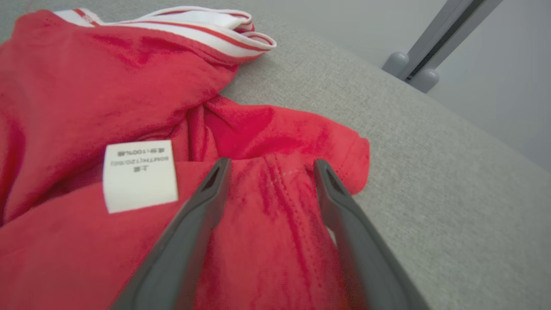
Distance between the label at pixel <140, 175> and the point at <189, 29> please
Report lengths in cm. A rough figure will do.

~9 cm

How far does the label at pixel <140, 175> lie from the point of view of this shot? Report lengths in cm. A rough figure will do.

Maybe 8 cm.

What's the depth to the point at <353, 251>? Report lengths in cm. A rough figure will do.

Estimated at 6 cm.

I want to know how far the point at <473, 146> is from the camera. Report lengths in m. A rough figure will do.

Maybe 0.19 m.

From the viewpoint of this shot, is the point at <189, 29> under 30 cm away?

Yes.

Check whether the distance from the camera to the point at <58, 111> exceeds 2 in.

Yes.

